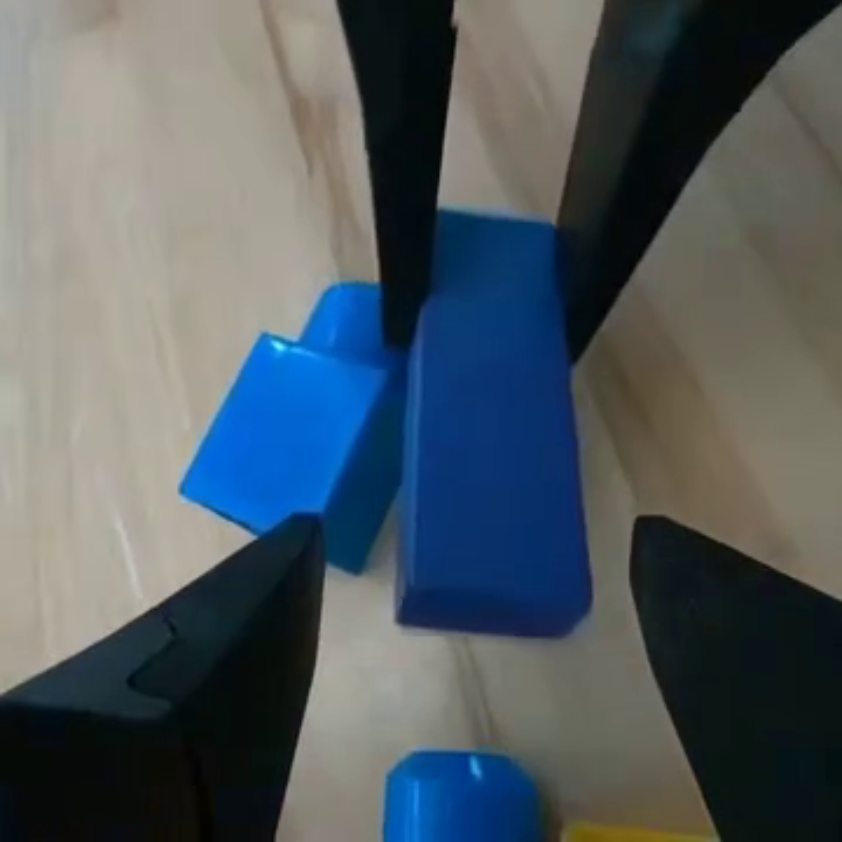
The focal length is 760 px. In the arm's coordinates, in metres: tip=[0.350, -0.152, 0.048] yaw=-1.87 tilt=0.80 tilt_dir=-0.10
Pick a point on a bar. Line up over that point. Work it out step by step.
Bar: at (487, 468)
Going straight down, the gripper lands at: (478, 560)
Offset right in the picture ≈ 0.002 m
Offset up in the picture ≈ 0.011 m
Picture right, in the arm's axes = (cos(yaw), sin(yaw)) = (cos(-1.87), sin(-1.87)) = (-0.295, -0.956)
Picture up, in the arm's axes = (-sin(yaw), cos(yaw)) = (0.956, -0.295)
Move = offset right × picture right + offset up × picture up = 0.002 × (-0.295, -0.956) + 0.011 × (0.956, -0.295) = (0.010, -0.005) m
Goal = tip + move = (0.350, -0.152) + (0.010, -0.005) = (0.360, -0.157) m
Distance to move = √(0.010² + (-0.005)²) = 0.011 m
Lined up before the move (within 0.02 m)? 0.011 < 0.02, so yes
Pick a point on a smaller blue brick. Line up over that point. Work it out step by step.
Smaller blue brick: at (286, 445)
Going straight down, the gripper lands at: (478, 560)
Offset right in the picture ≈ -0.040 m
Offset up in the picture ≈ 0.032 m
Picture right, in the arm's axes = (cos(yaw), sin(yaw)) = (cos(-1.87), sin(-1.87)) = (-0.295, -0.956)
Picture up, in the arm's axes = (-sin(yaw), cos(yaw)) = (0.956, -0.295)
Move = offset right × picture right + offset up × picture up = -0.040 × (-0.295, -0.956) + 0.032 × (0.956, -0.295) = (0.042, 0.029) m
Goal = tip + move = (0.350, -0.152) + (0.042, 0.029) = (0.392, -0.123) m
Distance to move = √(0.042² + 0.029²) = 0.051 m
Lined up before the move (within 0.02 m)? 0.051 ≥ 0.02, so no
